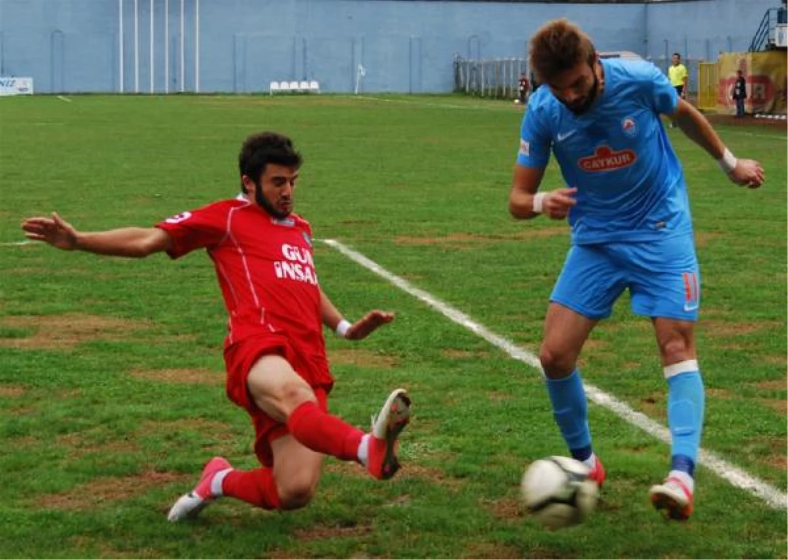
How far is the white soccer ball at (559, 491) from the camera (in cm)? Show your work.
Edges: (519, 491), (599, 491)
Real size ≈ 30.5 cm
Apparent size = 599 - 519 = 80 px
Focal length ≈ 1510 px
Distance from the camera = focal length × real size / apparent size = 1510 × 30.5 / 80 = 575.7 cm
